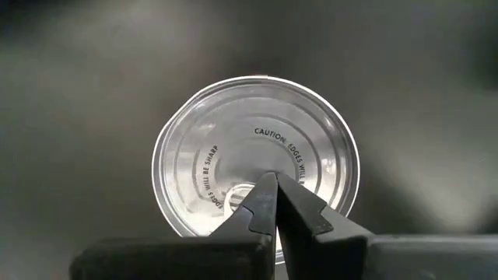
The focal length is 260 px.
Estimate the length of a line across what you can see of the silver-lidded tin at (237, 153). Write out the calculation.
Physical size ≈ 9.4 cm
Opposite edges: (151, 166), (352, 137)
Size in pixels = √((352 - 151)² + (166 - 137)²) = 203 px
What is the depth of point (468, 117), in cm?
13.5
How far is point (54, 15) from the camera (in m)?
0.120
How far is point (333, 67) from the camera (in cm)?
12.5
